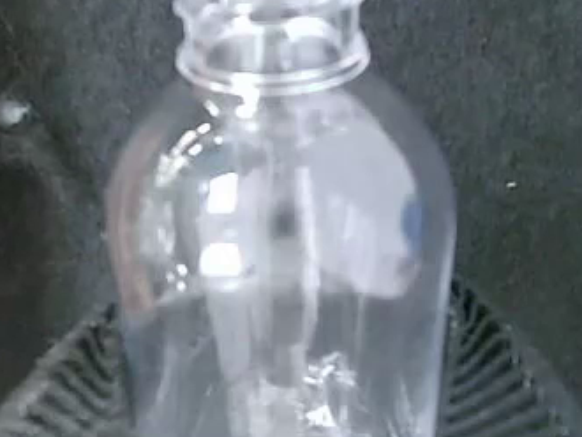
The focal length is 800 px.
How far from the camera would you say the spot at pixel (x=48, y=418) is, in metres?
0.099 metres
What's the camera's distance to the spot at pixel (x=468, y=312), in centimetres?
11.9 centimetres
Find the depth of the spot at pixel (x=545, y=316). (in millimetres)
161 millimetres
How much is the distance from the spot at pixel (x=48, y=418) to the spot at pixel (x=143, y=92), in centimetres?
8.4 centimetres
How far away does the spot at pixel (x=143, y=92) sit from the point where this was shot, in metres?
0.166 metres
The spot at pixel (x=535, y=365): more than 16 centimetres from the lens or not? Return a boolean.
false
